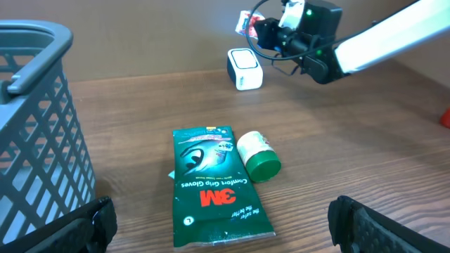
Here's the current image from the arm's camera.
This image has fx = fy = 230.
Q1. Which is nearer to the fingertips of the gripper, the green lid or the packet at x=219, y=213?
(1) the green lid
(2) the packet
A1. 2

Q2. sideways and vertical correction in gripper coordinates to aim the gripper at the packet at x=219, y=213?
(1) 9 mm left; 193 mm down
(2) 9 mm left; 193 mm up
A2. 1

